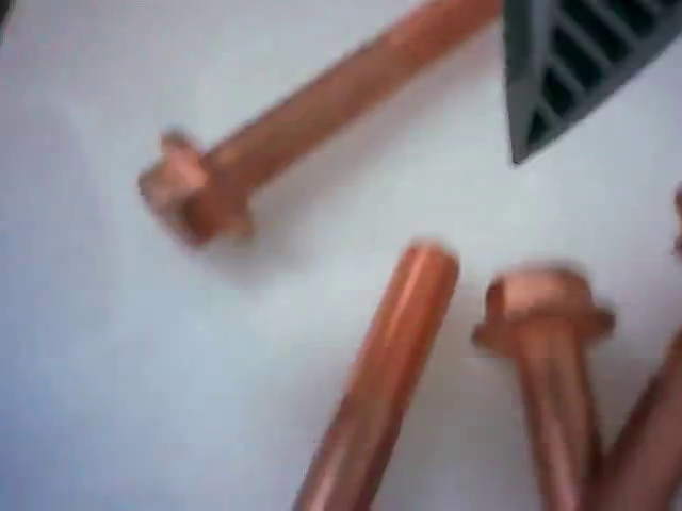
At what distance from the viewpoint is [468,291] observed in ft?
0.619

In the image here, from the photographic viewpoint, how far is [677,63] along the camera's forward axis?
0.156 meters
